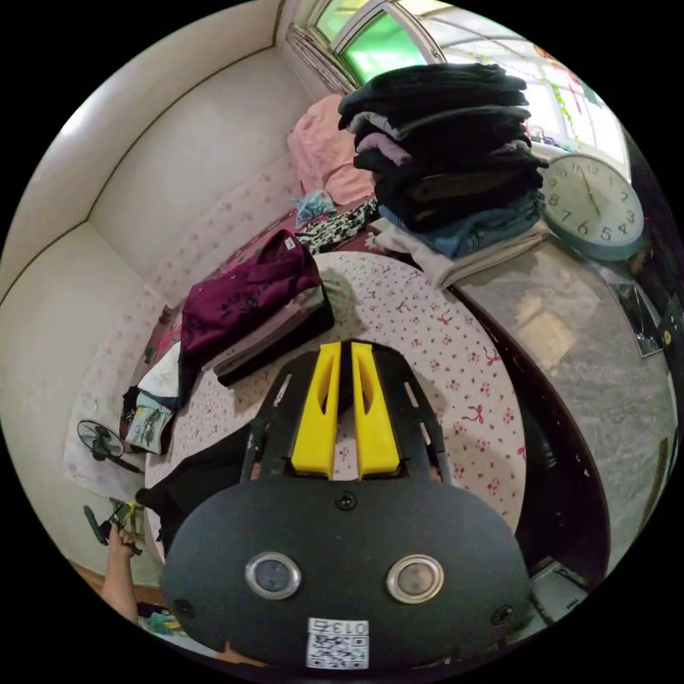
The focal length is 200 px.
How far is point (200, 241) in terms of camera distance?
1.747 m

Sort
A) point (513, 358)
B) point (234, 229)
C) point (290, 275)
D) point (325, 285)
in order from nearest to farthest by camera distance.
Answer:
point (513, 358) < point (290, 275) < point (325, 285) < point (234, 229)

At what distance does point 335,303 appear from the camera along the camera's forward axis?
453 millimetres

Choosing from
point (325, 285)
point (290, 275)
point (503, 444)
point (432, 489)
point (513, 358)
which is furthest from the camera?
point (325, 285)

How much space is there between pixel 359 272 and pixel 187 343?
430mm

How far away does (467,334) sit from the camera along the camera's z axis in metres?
0.277

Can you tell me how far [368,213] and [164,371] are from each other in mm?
1019

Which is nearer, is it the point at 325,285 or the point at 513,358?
the point at 513,358

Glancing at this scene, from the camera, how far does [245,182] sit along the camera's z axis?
4.872ft

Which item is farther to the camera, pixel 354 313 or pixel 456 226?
pixel 354 313

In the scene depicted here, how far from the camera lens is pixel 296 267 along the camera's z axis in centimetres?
35.9

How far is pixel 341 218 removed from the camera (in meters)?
0.916

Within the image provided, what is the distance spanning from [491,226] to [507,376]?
0.813ft

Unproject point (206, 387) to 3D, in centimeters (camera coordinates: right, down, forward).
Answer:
(-42.7, 12.4, 53.0)

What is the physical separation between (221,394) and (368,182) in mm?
1441

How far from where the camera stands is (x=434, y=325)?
1.021 ft

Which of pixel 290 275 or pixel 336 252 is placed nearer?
pixel 290 275

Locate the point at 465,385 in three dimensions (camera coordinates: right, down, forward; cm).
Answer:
(16.6, 5.3, 24.1)

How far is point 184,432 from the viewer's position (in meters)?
0.471

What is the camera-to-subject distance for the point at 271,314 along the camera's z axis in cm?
33.4

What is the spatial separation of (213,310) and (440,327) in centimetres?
42.8

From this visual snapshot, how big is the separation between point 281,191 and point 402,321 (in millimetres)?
2207

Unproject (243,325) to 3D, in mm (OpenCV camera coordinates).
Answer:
(-181, -39, 332)
